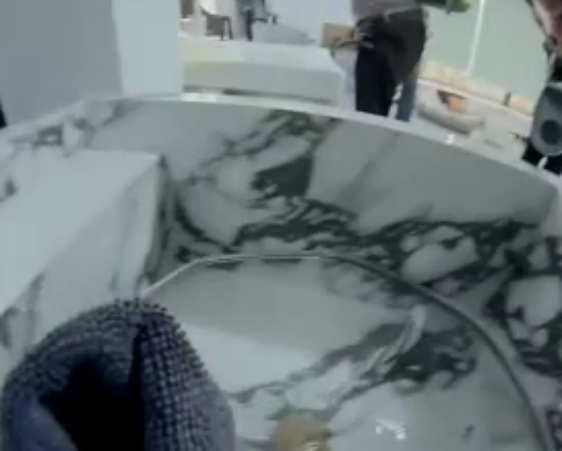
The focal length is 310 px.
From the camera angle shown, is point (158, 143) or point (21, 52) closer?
point (158, 143)

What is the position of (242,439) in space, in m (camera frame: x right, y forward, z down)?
(-0.016, 0.187, 0.145)

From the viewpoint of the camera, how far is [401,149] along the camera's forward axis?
0.244 m

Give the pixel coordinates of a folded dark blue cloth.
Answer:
(110, 421)

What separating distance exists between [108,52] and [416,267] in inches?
15.62

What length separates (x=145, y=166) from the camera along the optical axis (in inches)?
8.81

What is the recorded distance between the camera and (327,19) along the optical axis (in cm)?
387.2

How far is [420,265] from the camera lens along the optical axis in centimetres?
29.3

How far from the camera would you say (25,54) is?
31.9cm

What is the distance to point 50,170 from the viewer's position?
20.3 centimetres

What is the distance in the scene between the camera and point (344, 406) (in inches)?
8.89

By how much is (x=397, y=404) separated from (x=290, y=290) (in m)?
0.139

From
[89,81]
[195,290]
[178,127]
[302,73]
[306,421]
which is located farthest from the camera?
[302,73]

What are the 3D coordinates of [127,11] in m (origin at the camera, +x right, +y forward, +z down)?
(-0.156, 0.320, -0.268)

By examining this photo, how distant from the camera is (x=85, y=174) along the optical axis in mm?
202

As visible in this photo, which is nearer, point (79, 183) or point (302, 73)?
point (79, 183)

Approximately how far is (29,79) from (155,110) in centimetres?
28.5

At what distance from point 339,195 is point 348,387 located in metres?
0.151
